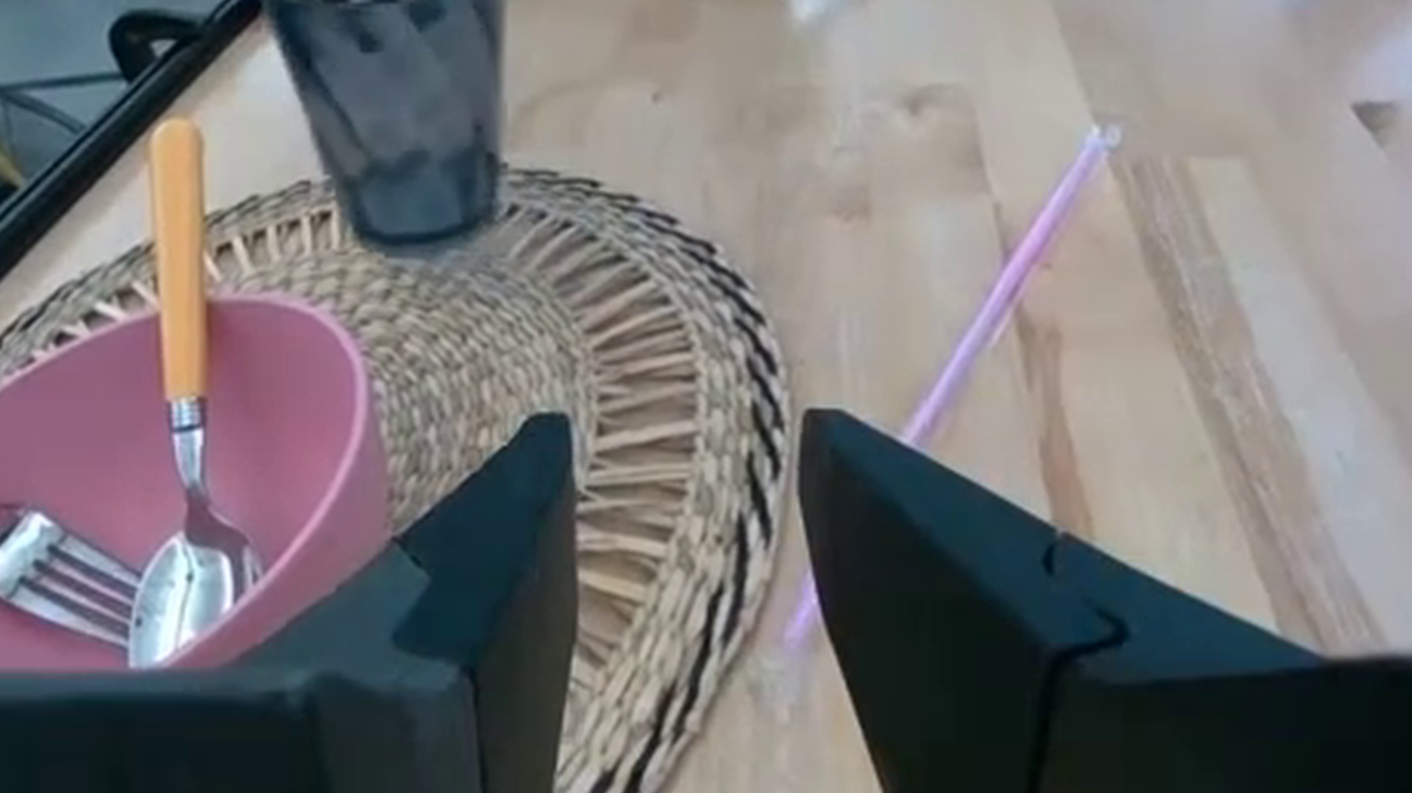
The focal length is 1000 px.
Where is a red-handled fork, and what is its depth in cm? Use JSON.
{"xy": [38, 567], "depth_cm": 29.9}
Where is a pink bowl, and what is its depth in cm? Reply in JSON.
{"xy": [59, 444], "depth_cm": 31.5}
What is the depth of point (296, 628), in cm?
6.4
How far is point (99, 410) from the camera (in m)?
0.320
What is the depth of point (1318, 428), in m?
0.289
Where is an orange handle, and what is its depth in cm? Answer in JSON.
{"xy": [173, 139], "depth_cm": 32.8}
